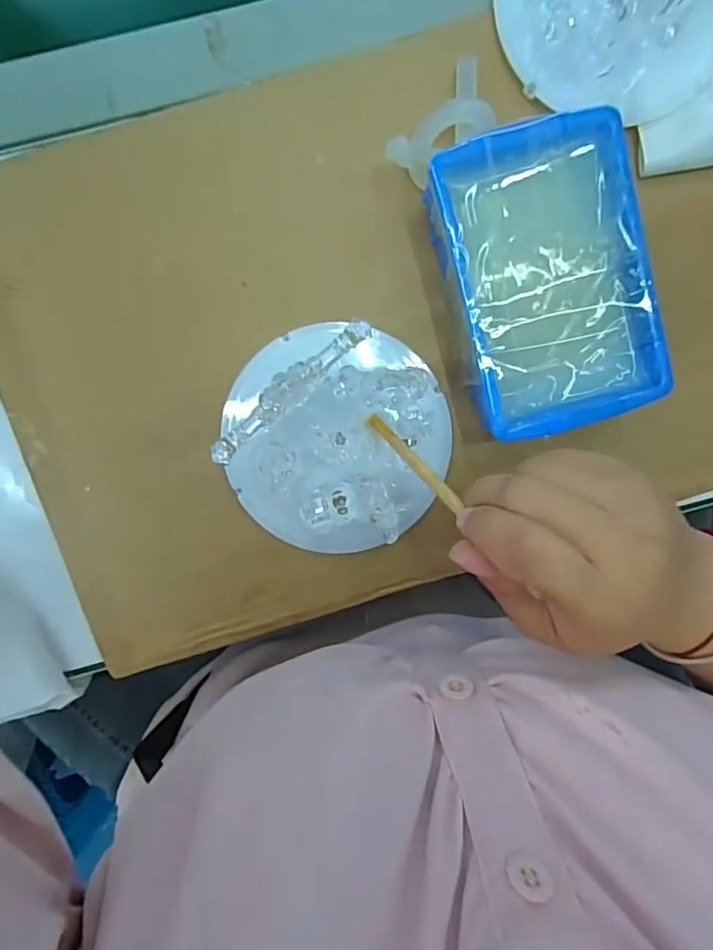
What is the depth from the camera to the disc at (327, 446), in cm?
31.6
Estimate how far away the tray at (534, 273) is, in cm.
29.6
